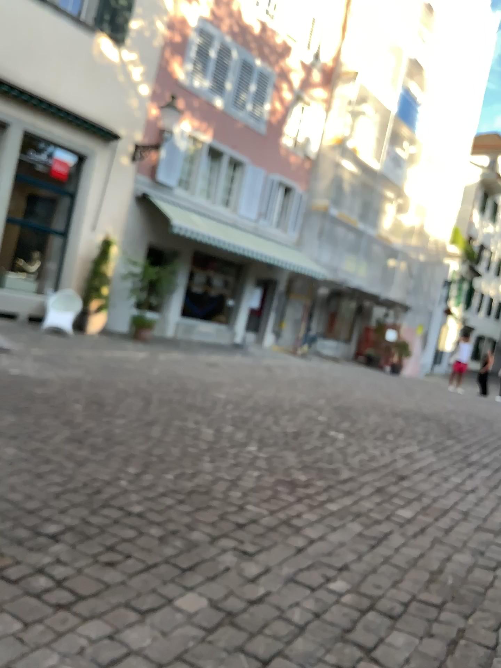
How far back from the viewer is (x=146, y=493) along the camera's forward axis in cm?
344

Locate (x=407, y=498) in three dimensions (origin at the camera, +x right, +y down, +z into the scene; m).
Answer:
(1.15, 1.26, 4.15)

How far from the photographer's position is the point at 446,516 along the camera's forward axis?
12.6 feet

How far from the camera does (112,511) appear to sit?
10.1 feet

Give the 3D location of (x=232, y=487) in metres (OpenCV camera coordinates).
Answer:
(-0.12, 1.08, 3.82)

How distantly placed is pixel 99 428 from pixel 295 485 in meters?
1.82

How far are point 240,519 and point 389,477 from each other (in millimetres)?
1869

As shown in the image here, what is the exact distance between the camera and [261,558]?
276 cm

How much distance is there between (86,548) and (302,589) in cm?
100

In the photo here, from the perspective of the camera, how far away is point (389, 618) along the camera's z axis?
238 cm

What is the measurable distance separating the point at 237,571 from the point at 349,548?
761mm

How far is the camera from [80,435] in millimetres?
4520

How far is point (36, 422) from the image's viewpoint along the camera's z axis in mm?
4715

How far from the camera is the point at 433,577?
285 cm

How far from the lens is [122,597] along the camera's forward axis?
7.34 feet

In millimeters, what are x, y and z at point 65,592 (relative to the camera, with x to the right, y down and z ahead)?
(-723, 1041, 2223)
